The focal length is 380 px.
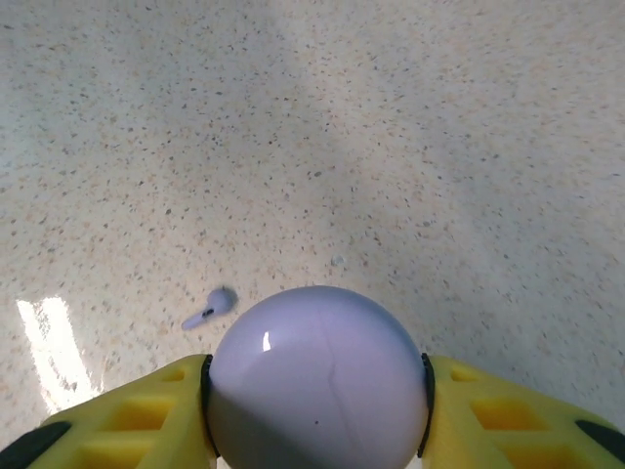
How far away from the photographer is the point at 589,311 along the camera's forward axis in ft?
0.894

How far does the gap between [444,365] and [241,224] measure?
19.5 cm

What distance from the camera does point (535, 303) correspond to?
0.882 feet

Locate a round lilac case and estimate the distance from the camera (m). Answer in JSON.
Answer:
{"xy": [317, 377], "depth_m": 0.075}

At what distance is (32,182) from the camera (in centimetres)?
24.8

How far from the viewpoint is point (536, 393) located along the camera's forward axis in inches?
2.75

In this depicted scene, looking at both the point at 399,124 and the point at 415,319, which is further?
the point at 399,124

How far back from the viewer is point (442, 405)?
6.9cm

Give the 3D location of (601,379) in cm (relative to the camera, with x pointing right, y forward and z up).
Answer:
(19.8, 26.0, -9.7)

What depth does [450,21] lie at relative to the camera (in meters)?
0.326

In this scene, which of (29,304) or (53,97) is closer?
(29,304)

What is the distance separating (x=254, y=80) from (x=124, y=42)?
10.1 cm

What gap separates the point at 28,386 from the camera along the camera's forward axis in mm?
218

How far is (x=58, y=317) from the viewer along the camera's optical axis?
0.751 feet

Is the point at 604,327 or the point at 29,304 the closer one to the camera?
the point at 29,304

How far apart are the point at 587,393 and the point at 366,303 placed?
0.862ft

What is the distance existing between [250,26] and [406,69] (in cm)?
12.9

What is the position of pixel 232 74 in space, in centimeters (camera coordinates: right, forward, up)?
(-6.1, 28.7, 12.3)
